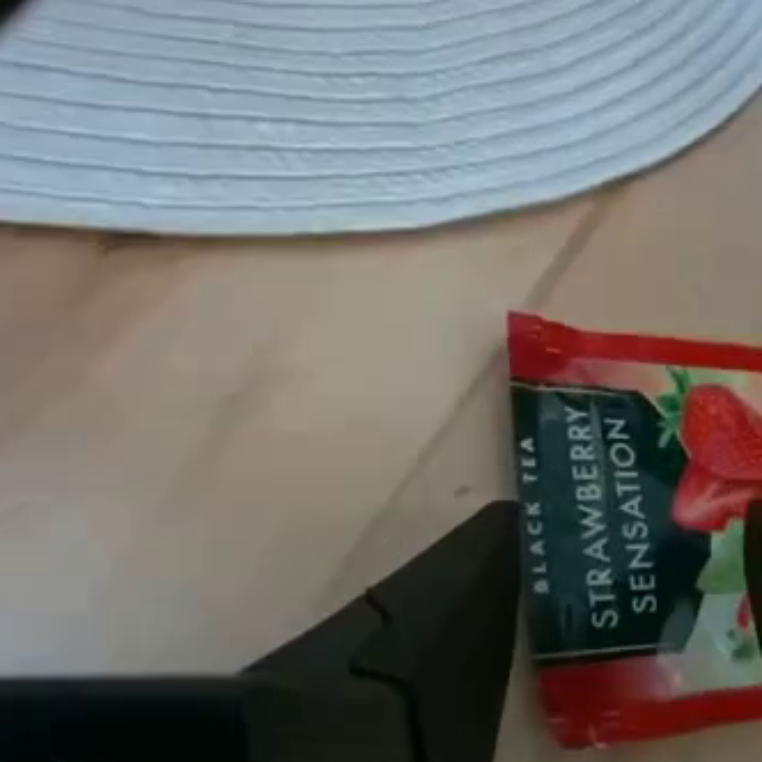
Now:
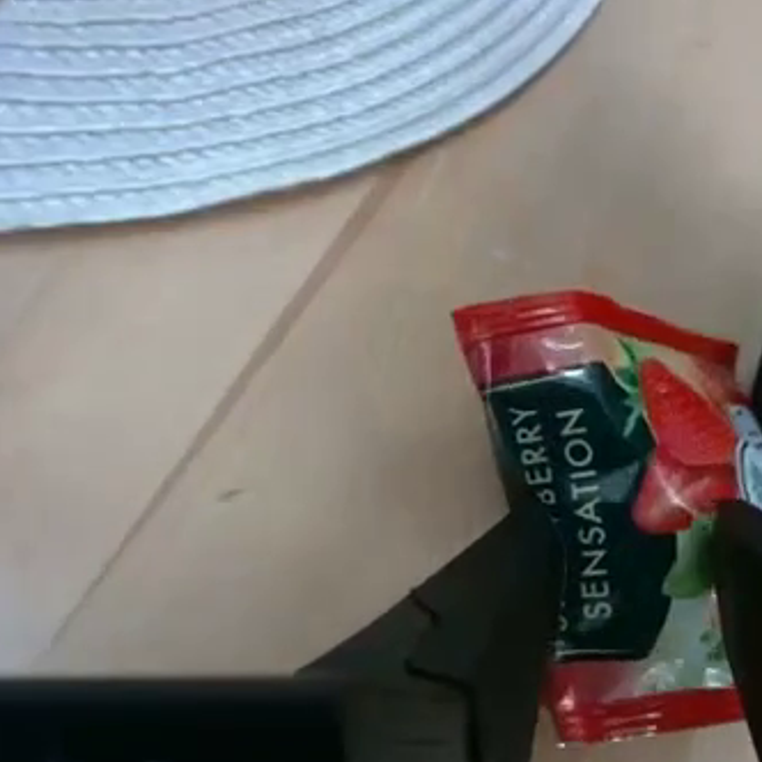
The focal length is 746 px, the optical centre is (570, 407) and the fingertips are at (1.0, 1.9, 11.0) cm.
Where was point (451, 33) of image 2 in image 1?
[662, 67]
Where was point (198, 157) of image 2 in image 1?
[443, 175]
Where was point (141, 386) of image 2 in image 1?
[392, 383]
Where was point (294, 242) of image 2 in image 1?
[522, 259]
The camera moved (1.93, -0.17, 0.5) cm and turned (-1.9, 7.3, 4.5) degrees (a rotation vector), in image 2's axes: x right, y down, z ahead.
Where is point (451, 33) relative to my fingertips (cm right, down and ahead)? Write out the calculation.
Same point in image 1: (662, 67)
Lens distortion: small
Without the rotation = (662, 67) rotated by (1.9, -7.3, -4.5) degrees = (539, 36)
Shift in x = 539 - 451 = 88 px
Pixels from centre = 539 - 570 = -31 px
Depth = (focal length * move right - pixels from centre * move ahead) / shift = (746 * 1.93 - (-31) * 0.5) / 88 = (1439.78 - (-15.5)) / 88 = 1455.28 / 88 = 16.5 cm
Right of the camera = (x - centre x) * depth / focal length = (451 - 570) * 16.5 / 746 = -2.6 cm
Down from the camera = (y - centre y) * depth / focal length = (33 - 407) * 16.5 / 746 = -8.3 cm
Offset = (right, down, depth) - fingertips = (-2.6, -8.3, 16.5) - (1.0, 1.9, 11.0) = (-3.6, -10.2, 5.5) cm
Between the fingers? no
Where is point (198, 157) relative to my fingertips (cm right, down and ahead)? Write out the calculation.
Same point in image 1: (443, 175)
Lens distortion: small
Without the rotation = (443, 175) rotated by (1.9, -7.3, -4.5) degrees = (321, 155)
Shift in x = 321 - 198 = 123 px
Pixels from centre = 321 - 570 = -249 px
Depth = (focal length * move right - pixels from centre * move ahead) / shift = (746 * 1.93 - (-249) * 0.5) / 123 = (1439.78 - (-124.5)) / 123 = 1564.28 / 123 = 12.7 cm
Right of the camera = (x - centre x) * depth / focal length = (198 - 570) * 12.7 / 746 = -6.3 cm
Down from the camera = (y - centre y) * depth / focal length = (157 - 407) * 12.7 / 746 = -4.3 cm
Offset = (right, down, depth) - fingertips = (-6.3, -4.3, 12.7) - (1.0, 1.9, 11.0) = (-7.3, -6.2, 1.7) cm
Between the fingers? no
